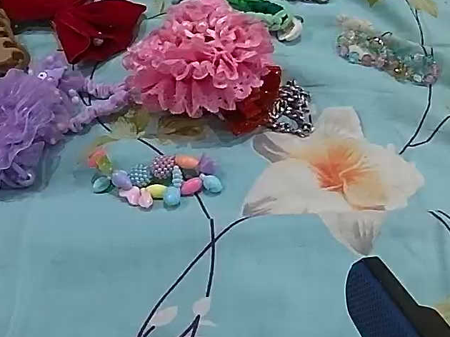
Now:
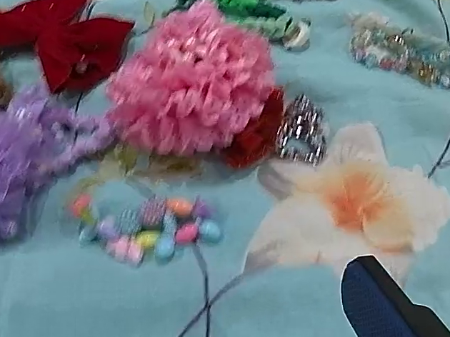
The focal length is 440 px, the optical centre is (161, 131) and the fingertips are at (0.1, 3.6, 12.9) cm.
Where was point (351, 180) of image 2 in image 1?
[333, 151]
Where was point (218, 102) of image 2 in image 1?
[227, 73]
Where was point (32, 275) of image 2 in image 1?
[49, 218]
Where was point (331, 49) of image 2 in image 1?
[319, 44]
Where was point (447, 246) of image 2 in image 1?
[415, 209]
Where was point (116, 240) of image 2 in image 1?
[128, 189]
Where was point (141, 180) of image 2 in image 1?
[150, 140]
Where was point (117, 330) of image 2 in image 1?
[130, 264]
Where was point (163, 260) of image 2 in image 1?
[171, 207]
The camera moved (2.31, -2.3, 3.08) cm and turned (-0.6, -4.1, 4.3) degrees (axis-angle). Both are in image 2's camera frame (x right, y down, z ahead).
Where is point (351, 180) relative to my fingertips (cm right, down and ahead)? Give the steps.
In image 1: (333, 151)
Lens distortion: significant, but it mostly cancels in the depth
Without the rotation = (333, 151) rotated by (0.6, 4.1, -4.3) degrees = (371, 132)
Shift in y = 132 − 180 = -48 px
Pixels from centre = 132 − 131 = 1 px
Depth = (focal length × move down − pixels from centre × move ahead) / shift = (440 × (-2.3) − 1 × 3.08) / (-48) = (-1012 − 3.08) / (-48) = -1015.08 / (-48) = 21.1 cm
Right of the camera ≈ 9.7 cm
Down from the camera ≈ 2.5 cm
Offset = (right, down, depth) − fingertips = (9.7, 2.5, 21.1) − (0.1, 3.6, 12.9) = (9.6, -1.1, 8.2) cm
Would the fingertips close on that exact spot? no
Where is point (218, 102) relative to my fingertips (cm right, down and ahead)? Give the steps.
In image 1: (227, 73)
Lens distortion: small
Without the rotation = (227, 73) rotated by (0.6, 4.1, -4.3) degrees = (255, 61)
Shift in y = 61 − 102 = -41 px
Pixels from centre = 61 − 131 = -70 px
Depth = (focal length × move down − pixels from centre × move ahead) / shift = (440 × (-2.3) − (-70) × 3.08) / (-41) = (-1012 − (-215.6)) / (-41) = -796.4 / (-41) = 19.4 cm
Right of the camera = (x − centre x) × depth / focal length = (218 − 161) × 19.4 / 440 = 2.5 cm
Down from the camera = (y − centre y) × depth / focal length = (102 − 131) × 19.4 / 440 = -1.3 cm
Offset = (right, down, depth) − fingertips = (2.5, -1.3, 19.4) − (0.1, 3.6, 12.9) = (2.4, -4.9, 6.5) cm
Would the fingertips close on that exact spot? no
